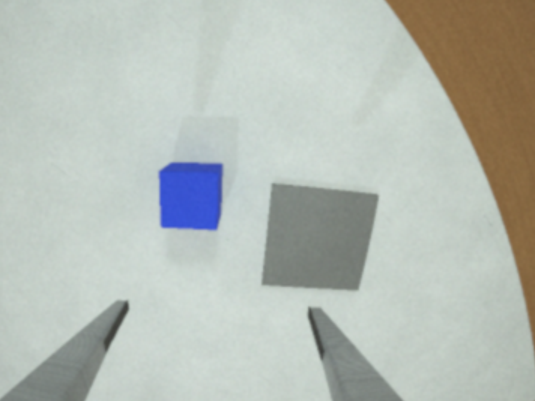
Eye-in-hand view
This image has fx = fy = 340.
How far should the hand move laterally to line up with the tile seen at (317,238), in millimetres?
Right: 74 mm.
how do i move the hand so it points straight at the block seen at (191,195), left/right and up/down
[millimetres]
Left: 20 mm and up: 46 mm.
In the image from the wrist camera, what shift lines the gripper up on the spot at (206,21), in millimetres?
Left: 13 mm and up: 172 mm.
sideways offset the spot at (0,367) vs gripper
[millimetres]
Left: 312 mm.
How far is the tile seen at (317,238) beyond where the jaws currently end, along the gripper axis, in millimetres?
99 mm.
